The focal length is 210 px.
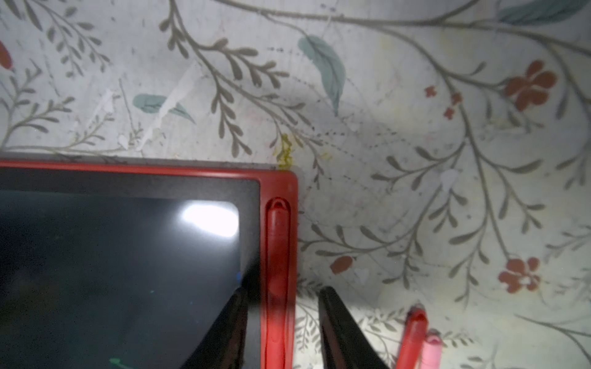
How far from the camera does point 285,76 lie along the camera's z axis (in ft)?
0.248

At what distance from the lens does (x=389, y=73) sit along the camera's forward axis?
0.074 m

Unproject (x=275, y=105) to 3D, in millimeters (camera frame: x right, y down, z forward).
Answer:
(-4, -26, 78)

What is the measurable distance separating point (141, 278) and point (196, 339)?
4.0 cm

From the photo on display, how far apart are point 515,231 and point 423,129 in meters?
0.059

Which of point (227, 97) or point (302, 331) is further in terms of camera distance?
point (302, 331)

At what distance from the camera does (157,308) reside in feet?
0.333

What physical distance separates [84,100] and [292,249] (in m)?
0.100

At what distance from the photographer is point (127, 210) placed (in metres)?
0.088

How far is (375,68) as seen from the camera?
74mm

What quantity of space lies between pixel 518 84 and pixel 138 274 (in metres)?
0.169

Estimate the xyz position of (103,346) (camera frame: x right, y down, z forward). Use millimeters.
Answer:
(-96, 81, 109)

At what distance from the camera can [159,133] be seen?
8.3 cm

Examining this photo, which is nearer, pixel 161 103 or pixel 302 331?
pixel 161 103

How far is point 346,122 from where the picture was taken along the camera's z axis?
0.258 feet

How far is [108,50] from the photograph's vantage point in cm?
7.6

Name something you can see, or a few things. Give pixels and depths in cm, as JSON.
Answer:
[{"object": "loose red stylus", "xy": [412, 338], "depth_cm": 10.0}]
